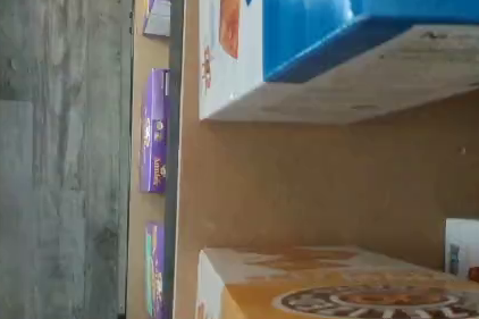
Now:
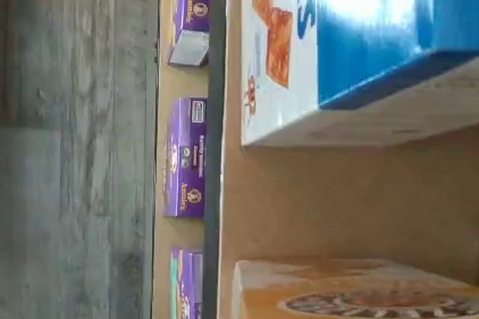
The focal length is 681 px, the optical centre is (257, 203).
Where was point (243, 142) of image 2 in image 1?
[201, 116]
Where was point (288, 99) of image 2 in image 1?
[238, 70]
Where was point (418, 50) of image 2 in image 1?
[350, 17]
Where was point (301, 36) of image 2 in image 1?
[248, 3]
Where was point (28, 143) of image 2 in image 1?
[0, 115]
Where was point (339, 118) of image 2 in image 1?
[290, 92]
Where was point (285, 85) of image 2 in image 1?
[235, 56]
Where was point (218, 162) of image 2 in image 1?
[176, 138]
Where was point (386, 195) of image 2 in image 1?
[350, 173]
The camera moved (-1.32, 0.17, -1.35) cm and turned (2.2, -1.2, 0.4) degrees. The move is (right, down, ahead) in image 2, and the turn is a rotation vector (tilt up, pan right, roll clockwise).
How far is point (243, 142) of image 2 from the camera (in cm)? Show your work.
Same point in image 1: (201, 116)
Lens distortion: small
Corrected for the turn = (201, 116) rotated by (-2.2, 1.2, -0.4) degrees = (215, 143)
Shift in x = 215 - 243 = -28 px
Pixels from centre = 215 - 257 = -42 px
Depth = (focal length * move right - pixels from centre * move ahead) / shift = (681 * (-1.32) - (-42) * (-1.35)) / (-28) = (-898.92 - 56.7) / (-28) = -955.62 / (-28) = 34.1 cm
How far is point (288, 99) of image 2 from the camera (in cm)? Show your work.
Same point in image 1: (238, 70)
Lens distortion: small
Corrected for the turn = (238, 70) rotated by (-2.2, 1.2, -0.4) degrees = (252, 97)
Shift in x = 252 - 288 = -36 px
Pixels from centre = 252 - 257 = -5 px
Depth = (focal length * move right - pixels from centre * move ahead) / shift = (681 * (-1.32) - (-5) * (-1.35)) / (-36) = (-898.92 - 6.75) / (-36) = -905.67 / (-36) = 25.2 cm
